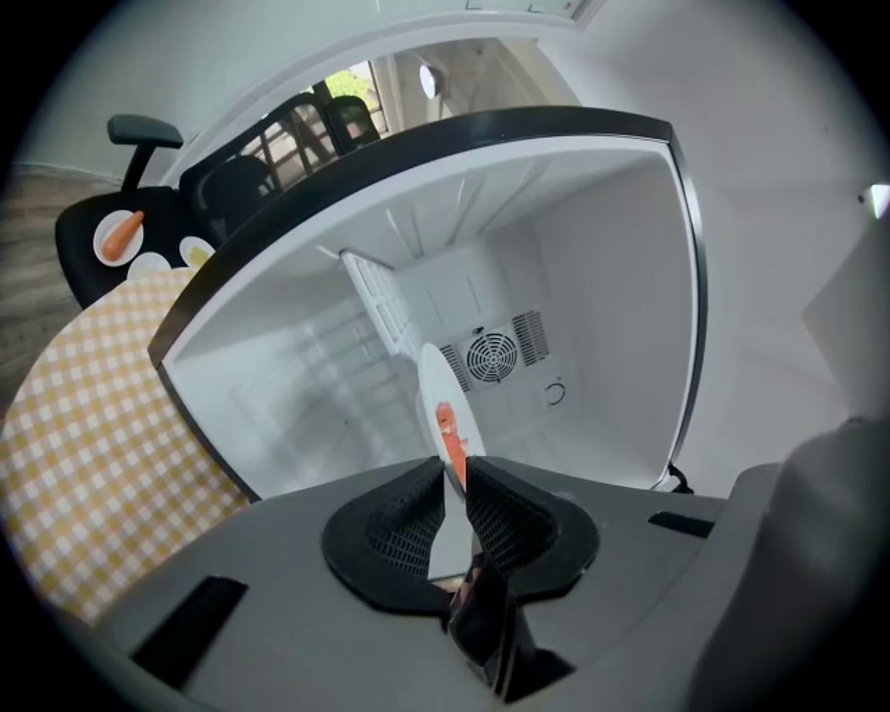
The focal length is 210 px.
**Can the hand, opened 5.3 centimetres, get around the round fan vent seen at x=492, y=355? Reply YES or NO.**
NO.

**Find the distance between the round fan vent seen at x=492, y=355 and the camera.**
32 centimetres.

